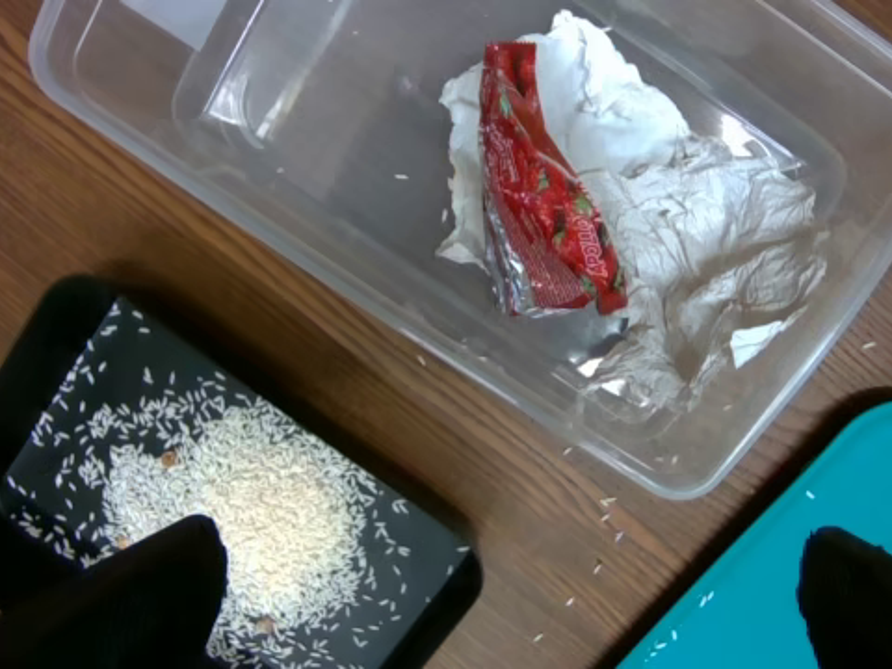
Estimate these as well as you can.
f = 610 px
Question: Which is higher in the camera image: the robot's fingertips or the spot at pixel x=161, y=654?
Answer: The robot's fingertips are higher in the camera image.

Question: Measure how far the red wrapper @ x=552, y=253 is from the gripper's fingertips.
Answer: About 20.1 centimeters straight-line.

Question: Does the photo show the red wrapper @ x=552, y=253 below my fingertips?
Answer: No.

